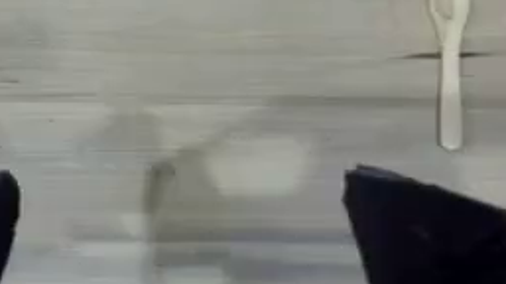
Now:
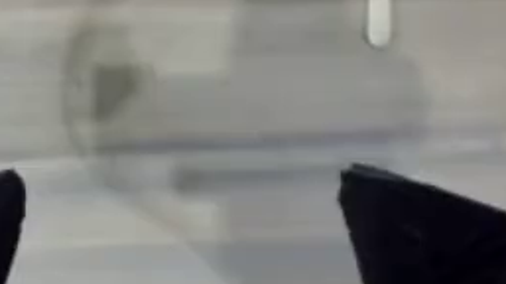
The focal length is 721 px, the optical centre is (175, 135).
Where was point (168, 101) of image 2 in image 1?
[252, 193]
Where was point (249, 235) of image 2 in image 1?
out of view
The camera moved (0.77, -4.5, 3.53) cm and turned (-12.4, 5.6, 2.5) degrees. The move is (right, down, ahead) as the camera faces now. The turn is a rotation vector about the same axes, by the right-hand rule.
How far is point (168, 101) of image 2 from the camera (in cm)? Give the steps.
Match in image 1: (252, 193)
Lens distortion: small
With the camera's turn undone = (252, 193) rotated by (12.4, -5.6, -2.5) degrees = (180, 34)
Shift in y = 34 − 101 = -67 px
Pixels from centre = 34 − 135 = -101 px
Depth = (focal length × move down − pixels from centre × move ahead) ÷ shift = (721 × (-4.5) − (-101) × 3.53) ÷ (-67) = (-3244.5 − (-356.53)) ÷ (-67) = -2887.97 ÷ (-67) = 43.1 cm
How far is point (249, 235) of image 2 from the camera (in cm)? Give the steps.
Match in image 1: out of view, so can't triangulate
Depth ≈ 44.8 cm
